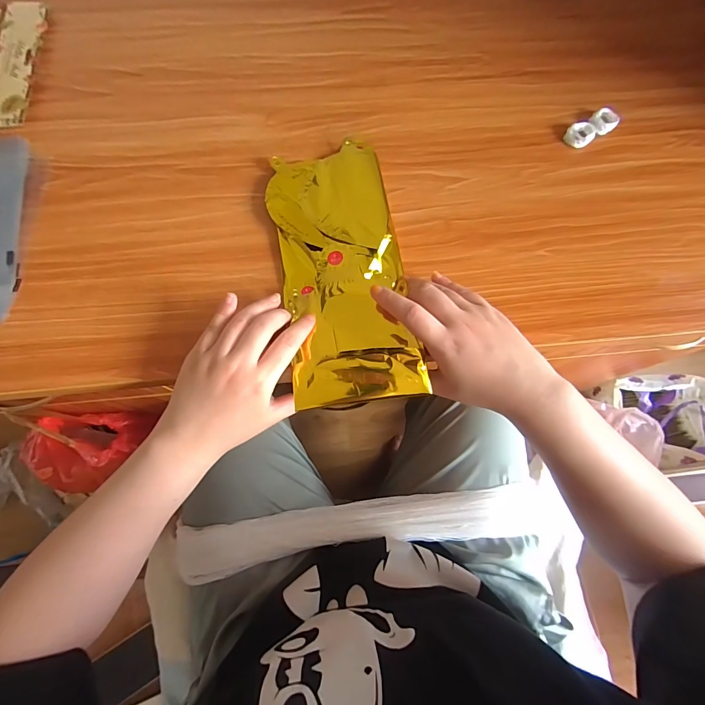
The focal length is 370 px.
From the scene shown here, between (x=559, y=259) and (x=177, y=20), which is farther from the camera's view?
(x=177, y=20)

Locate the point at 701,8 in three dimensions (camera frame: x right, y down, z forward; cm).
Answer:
(46.7, -46.1, 49.1)

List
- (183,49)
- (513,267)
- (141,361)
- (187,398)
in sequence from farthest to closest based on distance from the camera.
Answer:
(183,49), (513,267), (141,361), (187,398)

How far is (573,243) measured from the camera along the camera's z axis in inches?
15.21

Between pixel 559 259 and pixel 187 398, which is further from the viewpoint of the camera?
pixel 559 259

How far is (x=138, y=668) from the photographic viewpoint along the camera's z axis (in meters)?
0.537

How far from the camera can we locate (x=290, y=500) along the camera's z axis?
484 millimetres

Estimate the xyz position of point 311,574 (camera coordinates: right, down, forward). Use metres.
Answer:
(-0.045, 0.246, 0.407)

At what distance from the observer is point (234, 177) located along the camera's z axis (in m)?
0.403

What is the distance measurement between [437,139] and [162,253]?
32.8cm

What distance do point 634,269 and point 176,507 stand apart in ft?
1.640

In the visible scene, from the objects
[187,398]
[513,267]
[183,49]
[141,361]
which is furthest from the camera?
[183,49]

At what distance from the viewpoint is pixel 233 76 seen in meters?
0.439

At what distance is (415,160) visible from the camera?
0.410m

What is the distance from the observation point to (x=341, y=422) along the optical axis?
3.519 feet

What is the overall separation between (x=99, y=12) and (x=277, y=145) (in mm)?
301

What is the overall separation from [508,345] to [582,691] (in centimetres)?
23.4

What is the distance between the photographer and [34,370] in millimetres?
333

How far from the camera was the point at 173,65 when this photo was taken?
1.440 ft

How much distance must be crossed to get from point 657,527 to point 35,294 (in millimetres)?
580

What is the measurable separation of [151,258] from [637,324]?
0.478m

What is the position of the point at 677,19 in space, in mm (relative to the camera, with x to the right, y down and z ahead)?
(433, -445, 490)

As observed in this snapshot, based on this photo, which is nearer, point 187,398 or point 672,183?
point 187,398
